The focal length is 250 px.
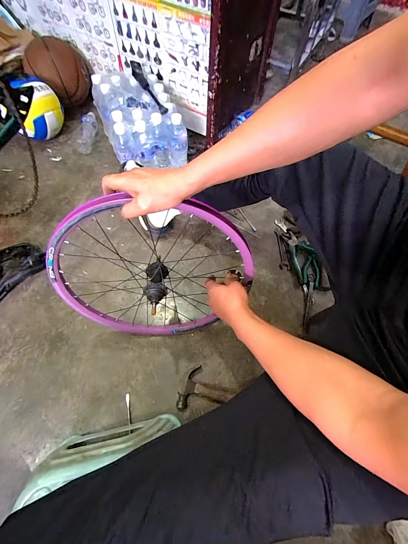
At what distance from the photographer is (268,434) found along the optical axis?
1.013 ft

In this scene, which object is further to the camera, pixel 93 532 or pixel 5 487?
pixel 5 487

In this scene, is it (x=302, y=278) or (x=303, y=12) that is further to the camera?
(x=303, y=12)

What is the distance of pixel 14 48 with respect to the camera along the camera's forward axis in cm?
100.5

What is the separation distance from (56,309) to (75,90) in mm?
913

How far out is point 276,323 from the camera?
71.6cm

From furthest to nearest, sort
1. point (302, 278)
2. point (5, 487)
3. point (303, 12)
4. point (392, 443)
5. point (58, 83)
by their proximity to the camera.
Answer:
1. point (303, 12)
2. point (58, 83)
3. point (302, 278)
4. point (5, 487)
5. point (392, 443)

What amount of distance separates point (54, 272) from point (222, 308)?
0.335 m

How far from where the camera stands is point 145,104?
2.907 feet

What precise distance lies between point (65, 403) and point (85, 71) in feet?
3.908

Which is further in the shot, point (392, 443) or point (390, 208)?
point (390, 208)

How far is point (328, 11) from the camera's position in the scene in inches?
47.75

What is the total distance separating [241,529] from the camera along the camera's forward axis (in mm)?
264

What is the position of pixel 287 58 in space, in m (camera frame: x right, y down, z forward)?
(0.467, -1.195, 1.420)

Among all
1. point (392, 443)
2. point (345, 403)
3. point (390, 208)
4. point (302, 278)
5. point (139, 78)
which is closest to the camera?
point (392, 443)

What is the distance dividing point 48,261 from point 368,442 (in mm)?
528

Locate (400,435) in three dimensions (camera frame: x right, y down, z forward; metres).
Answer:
(0.159, 0.133, 0.205)

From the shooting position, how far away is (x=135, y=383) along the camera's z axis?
2.120 ft

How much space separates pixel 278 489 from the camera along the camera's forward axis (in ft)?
0.888

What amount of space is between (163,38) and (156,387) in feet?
3.489

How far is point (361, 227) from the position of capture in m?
0.420

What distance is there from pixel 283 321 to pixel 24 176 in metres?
1.025

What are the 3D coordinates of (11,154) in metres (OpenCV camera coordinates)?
(-0.710, -0.434, 0.935)
